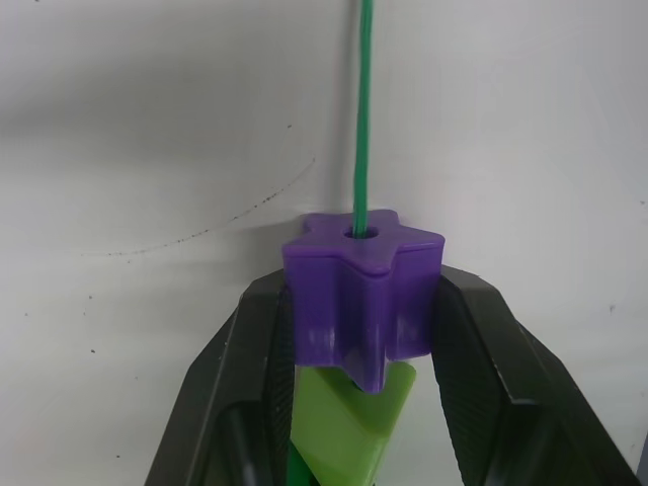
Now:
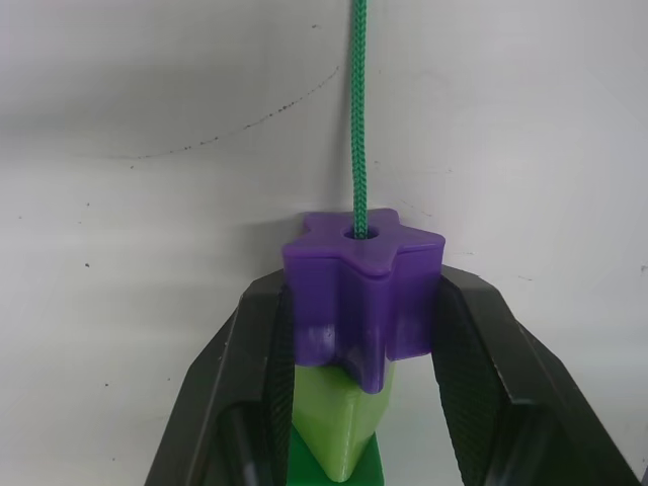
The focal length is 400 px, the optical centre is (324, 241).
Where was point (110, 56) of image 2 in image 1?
[90, 157]
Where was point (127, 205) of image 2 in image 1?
[116, 290]
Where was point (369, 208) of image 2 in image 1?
moved
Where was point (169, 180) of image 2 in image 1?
[156, 265]
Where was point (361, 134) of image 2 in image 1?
moved
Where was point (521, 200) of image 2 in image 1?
[493, 256]
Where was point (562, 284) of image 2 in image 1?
[537, 325]
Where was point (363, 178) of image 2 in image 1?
moved
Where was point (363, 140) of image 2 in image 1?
moved
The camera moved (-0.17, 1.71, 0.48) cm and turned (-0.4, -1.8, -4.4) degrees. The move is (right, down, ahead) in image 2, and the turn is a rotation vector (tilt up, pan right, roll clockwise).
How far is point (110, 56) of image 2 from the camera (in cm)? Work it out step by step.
In image 1: (90, 157)
Lens distortion: small
Without the rotation = (90, 157) rotated by (0.4, 1.8, 4.4) degrees = (113, 139)
Shift in y = 139 - 56 = 83 px
Pixels from centre = 139 - 241 = -102 px
Depth = (focal length * move down - pixels from centre * move ahead) / shift = (400 * 1.71 - (-102) * 0.48) / 83 = (684 - (-48.96)) / 83 = 732.96 / 83 = 8.8 cm
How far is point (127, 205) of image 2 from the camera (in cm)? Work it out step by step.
In image 1: (116, 290)
Lens distortion: small
Without the rotation = (116, 290) rotated by (0.4, 1.8, 4.4) degrees = (129, 271)
Shift in y = 271 - 205 = 66 px
Pixels from centre = 271 - 241 = 30 px
Depth = (focal length * move down - pixels from centre * move ahead) / shift = (400 * 1.71 - 30 * 0.48) / 66 = (684 - 14.4) / 66 = 669.6 / 66 = 10.1 cm
